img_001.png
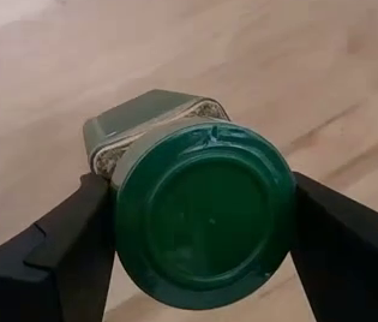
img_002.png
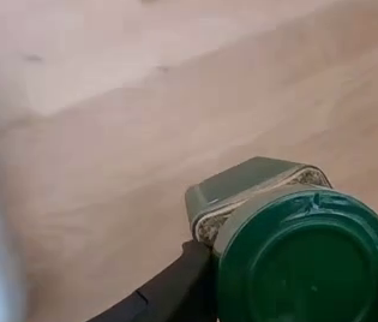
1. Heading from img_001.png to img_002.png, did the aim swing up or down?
up
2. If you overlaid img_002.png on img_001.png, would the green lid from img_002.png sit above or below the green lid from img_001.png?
below
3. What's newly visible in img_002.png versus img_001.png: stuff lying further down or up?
up
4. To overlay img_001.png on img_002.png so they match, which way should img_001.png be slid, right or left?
right
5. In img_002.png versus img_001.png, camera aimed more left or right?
left
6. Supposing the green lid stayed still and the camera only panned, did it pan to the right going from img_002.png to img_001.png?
yes
